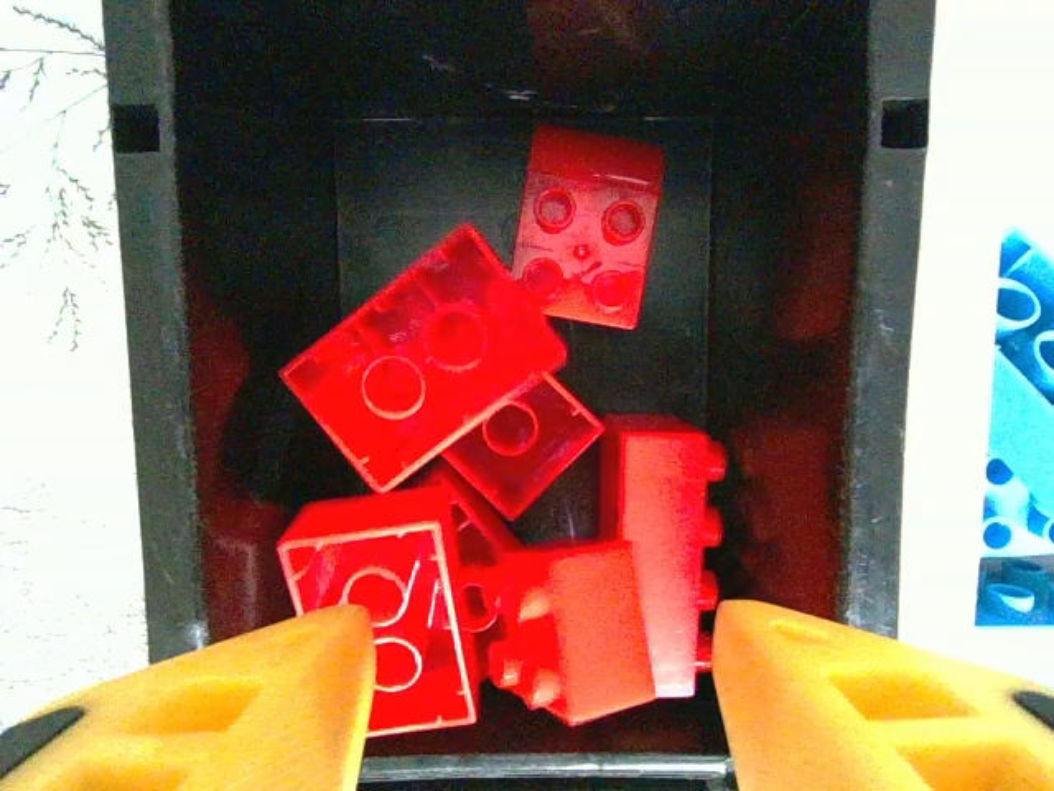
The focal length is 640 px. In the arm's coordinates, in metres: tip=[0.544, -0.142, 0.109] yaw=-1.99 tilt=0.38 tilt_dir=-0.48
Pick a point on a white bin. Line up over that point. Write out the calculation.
White bin: pixel (964, 198)
Spot straight below the gripper: (536, 521)
Offset right in the picture ≈ 0.064 m
Offset up in the picture ≈ 0.063 m
Picture right, in the arm's axes = (cos(yaw), sin(yaw)) = (cos(-1.99), sin(-1.99)) = (-0.407, -0.913)
Picture up, in the arm's axes = (-sin(yaw), cos(yaw)) = (0.913, -0.407)
Move = offset right × picture right + offset up × picture up = 0.064 × (-0.407, -0.913) + 0.063 × (0.913, -0.407) = (0.031, -0.084) m
New position = tip + move = (0.544, -0.142) + (0.031, -0.084) = (0.575, -0.226) m
Length of the move = √(0.031² + (-0.084)²) = 0.090 m
Lined up before moving (within 0.02 m)? 0.090 ≥ 0.02, so no
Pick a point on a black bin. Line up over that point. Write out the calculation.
Black bin: pixel (149, 330)
Spot straight below the gripper: (536, 521)
Offset right in the picture ≈ -0.058 m
Offset up in the picture ≈ 0.045 m
Picture right, in the arm's axes = (cos(yaw), sin(yaw)) = (cos(-1.99), sin(-1.99)) = (-0.407, -0.913)
Picture up, in the arm's axes = (-sin(yaw), cos(yaw)) = (0.913, -0.407)
Move = offset right × picture right + offset up × picture up = -0.058 × (-0.407, -0.913) + 0.045 × (0.913, -0.407) = (0.065, 0.035) m
New position = tip + move = (0.544, -0.142) + (0.065, 0.035) = (0.609, -0.107) m
Length of the move = √(0.065² + 0.035²) = 0.074 m
Lined up before moving (within 0.02 m)? 0.074 ≥ 0.02, so no
